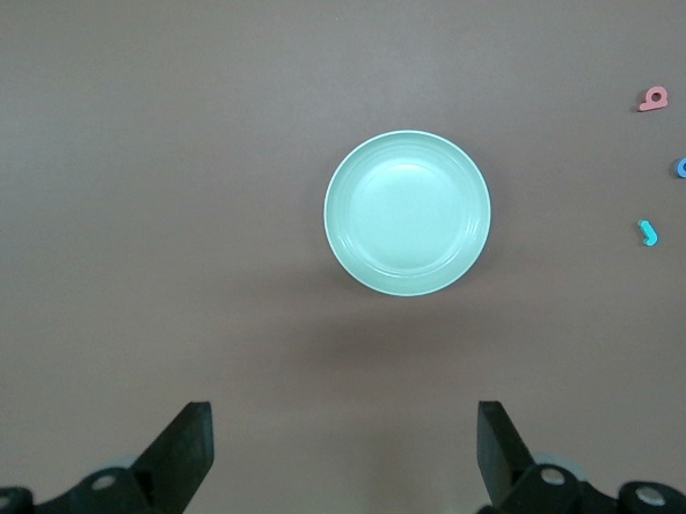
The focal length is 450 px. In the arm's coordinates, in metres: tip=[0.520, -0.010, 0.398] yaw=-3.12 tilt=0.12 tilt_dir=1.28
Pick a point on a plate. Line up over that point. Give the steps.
Plate: pixel (408, 212)
Where the gripper would land: (377, 227)
Error right in the image ≈ 0.037 m
Error up in the image ≈ 0.018 m
Image right, in the arm's axes = (cos(yaw), sin(yaw)) = (cos(-3.12), sin(-3.12)) = (-1.000, -0.022)
Image up, in the arm's axes = (-sin(yaw), cos(yaw)) = (0.022, -1.000)
Move = error right × image right + error up × image up = 0.037 × (-1.000, -0.022) + 0.018 × (0.022, -1.000) = (-0.037, -0.019) m
New position = tip + move = (0.520, -0.010) + (-0.037, -0.019) = (0.483, -0.029) m
Length of the move = √((-0.037)² + (-0.019)²) = 0.042 m
Lined up before moving (within 0.02 m)? 0.042 ≥ 0.02, so no
